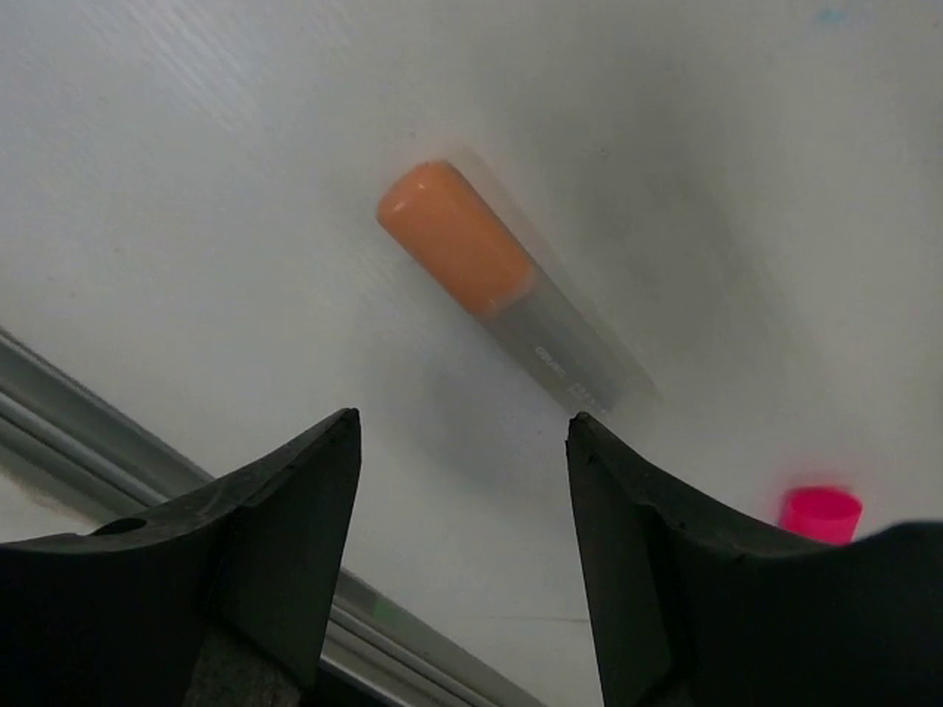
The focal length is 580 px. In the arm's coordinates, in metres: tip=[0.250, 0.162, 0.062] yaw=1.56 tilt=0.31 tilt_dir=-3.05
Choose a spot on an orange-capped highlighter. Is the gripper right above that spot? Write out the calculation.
Orange-capped highlighter: pixel (494, 295)
Where the gripper would land: (472, 329)
Error right in the picture ~ 0.008 m
Error up in the picture ~ 0.020 m
Picture right, in the arm's axes = (cos(yaw), sin(yaw)) = (cos(1.56), sin(1.56)) = (0.011, 1.000)
Picture up, in the arm's axes = (-sin(yaw), cos(yaw)) = (-1.000, 0.011)
Move = error right * picture right + error up * picture up = 0.008 * (0.011, 1.000) + 0.020 * (-1.000, 0.011) = (-0.020, 0.008) m
Goal = tip + move = (0.250, 0.162) + (-0.020, 0.008) = (0.230, 0.170) m
Length of the move = sqrt((-0.020)**2 + 0.008**2) = 0.022 m
Lined up (within 0.02 m)? 0.022 >= 0.02, so no
